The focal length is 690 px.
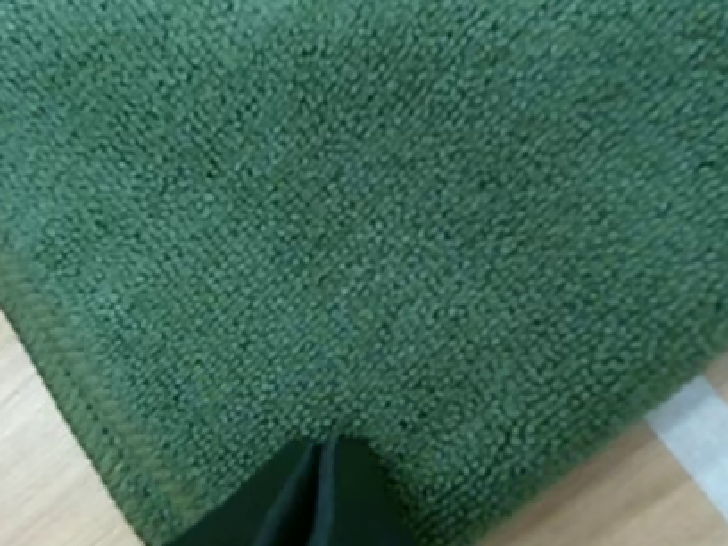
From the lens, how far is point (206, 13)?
124 mm

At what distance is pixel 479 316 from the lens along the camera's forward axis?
0.355 ft

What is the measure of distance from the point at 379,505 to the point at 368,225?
4.6cm

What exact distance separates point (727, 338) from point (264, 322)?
7.3 cm

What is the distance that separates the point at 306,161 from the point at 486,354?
0.145ft

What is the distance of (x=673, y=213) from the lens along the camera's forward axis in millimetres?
101

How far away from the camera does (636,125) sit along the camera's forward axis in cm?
10.3

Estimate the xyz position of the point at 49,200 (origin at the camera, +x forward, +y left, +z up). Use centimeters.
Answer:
(13.3, 5.9, 1.4)

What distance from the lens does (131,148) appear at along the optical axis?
128mm

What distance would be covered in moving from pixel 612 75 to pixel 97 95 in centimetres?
9.1

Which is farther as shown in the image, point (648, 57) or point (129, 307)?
point (129, 307)

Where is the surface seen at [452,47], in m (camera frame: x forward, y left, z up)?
(0.111, -0.014, 0.036)

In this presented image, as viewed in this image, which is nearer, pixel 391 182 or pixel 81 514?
pixel 391 182

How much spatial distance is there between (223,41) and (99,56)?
0.026m

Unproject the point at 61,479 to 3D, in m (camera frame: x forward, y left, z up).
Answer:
(0.144, 0.062, -0.042)

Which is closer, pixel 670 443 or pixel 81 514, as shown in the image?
pixel 670 443

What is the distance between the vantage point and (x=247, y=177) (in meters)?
0.121

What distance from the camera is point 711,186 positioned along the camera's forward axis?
0.326 ft

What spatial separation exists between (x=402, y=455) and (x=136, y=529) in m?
0.051

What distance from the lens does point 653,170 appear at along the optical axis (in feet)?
0.335

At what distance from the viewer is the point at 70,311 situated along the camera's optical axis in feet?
0.428
